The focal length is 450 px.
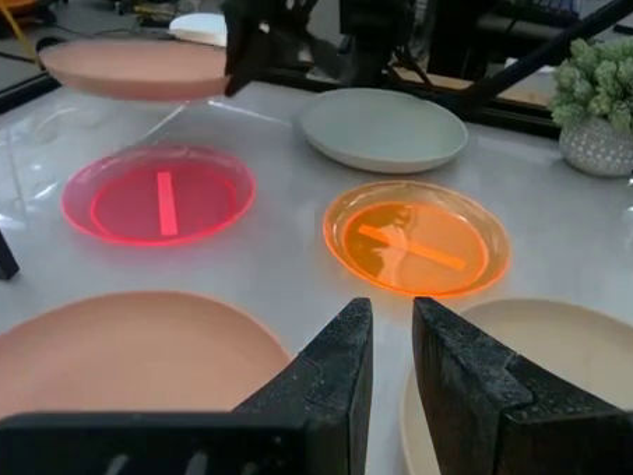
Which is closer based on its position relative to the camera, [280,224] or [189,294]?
[189,294]

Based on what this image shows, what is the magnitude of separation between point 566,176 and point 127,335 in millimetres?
479

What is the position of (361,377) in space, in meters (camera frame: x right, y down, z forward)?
(0.007, 0.022, 0.071)

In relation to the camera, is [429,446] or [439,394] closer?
[439,394]

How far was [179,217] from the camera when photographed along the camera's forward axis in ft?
1.297

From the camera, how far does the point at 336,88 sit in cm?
64.1

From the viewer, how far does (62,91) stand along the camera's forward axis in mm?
585

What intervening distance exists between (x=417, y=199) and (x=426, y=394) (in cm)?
35.7

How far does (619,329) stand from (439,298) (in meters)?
0.119

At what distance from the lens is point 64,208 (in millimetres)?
385

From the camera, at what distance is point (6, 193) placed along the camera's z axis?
1.345ft

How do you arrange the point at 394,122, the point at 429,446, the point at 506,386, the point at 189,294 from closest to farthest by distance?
the point at 506,386
the point at 429,446
the point at 189,294
the point at 394,122

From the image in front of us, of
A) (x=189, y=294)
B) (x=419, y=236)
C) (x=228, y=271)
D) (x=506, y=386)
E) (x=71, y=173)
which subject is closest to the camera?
(x=506, y=386)

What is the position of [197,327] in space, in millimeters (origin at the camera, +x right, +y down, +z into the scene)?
(-73, 56, 288)

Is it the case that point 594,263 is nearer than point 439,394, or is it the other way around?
point 439,394

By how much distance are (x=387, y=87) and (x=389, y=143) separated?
0.535ft

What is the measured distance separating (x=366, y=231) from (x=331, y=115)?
23.3 cm

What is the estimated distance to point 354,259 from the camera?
361 mm

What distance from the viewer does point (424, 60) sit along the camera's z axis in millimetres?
867

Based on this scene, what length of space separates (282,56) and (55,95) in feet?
1.056

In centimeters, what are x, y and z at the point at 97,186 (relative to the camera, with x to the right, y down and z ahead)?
(-19.5, -4.6, 42.0)

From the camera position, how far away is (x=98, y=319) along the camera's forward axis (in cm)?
28.4

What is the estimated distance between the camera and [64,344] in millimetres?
273
